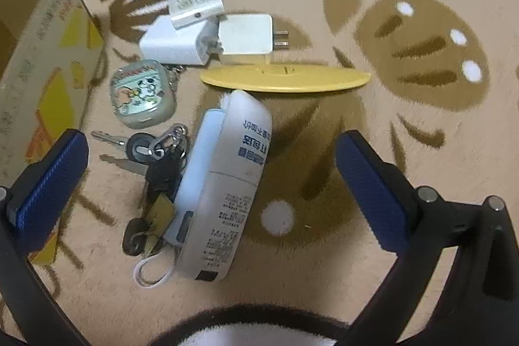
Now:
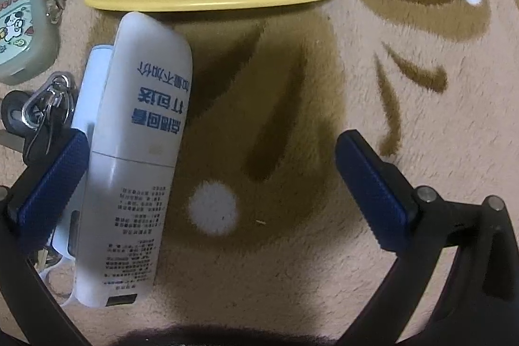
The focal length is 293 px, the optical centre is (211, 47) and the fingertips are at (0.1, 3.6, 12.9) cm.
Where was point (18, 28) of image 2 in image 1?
[150, 90]
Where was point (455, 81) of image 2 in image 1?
[451, 139]
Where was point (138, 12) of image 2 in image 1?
[241, 90]
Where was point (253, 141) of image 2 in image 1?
[306, 174]
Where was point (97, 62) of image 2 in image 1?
[212, 119]
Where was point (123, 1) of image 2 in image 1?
[227, 80]
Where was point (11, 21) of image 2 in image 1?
[144, 85]
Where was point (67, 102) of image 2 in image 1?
[184, 144]
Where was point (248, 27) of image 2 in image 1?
[308, 103]
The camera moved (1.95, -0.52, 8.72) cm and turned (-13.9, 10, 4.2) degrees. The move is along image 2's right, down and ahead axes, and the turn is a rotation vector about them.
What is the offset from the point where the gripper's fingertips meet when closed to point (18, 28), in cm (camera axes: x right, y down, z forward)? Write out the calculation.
In image 1: (150, 90)
Lens distortion: too large to triangulate
Depth by eye ≈ 14.0 cm
Right of the camera ≈ -11.0 cm
Down from the camera ≈ -1.1 cm
From the fingertips = (right, down, depth) - fingertips = (-11.0, -1.1, 14.0) - (0.1, 3.6, 12.9) = (-11.1, -4.7, 1.1) cm
Between the fingers? no
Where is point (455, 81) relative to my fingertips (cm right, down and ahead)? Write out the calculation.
In image 1: (451, 139)
Lens distortion: too large to triangulate
Depth by eye ≈ 13.6 cm
Right of the camera ≈ 15.5 cm
Down from the camera ≈ 2.1 cm
From the fingertips = (right, down, depth) - fingertips = (15.5, 2.1, 13.6) - (0.1, 3.6, 12.9) = (15.4, -1.5, 0.7) cm
Between the fingers? no
